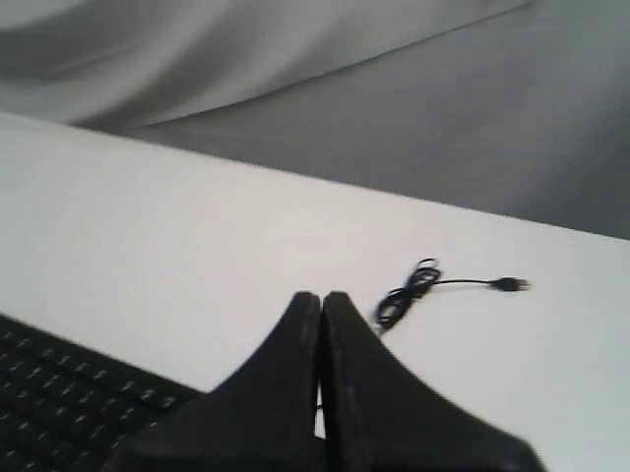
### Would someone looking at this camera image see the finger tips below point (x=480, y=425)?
No.

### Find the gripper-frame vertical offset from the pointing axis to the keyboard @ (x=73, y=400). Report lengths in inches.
It's 7.2 in down.

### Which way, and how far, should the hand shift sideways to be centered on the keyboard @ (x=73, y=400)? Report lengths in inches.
Something like 7.1 in left.

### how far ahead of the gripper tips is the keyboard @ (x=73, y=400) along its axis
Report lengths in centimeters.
Approximately 19.6 cm.

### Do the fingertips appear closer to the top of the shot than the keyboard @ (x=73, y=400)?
Yes.

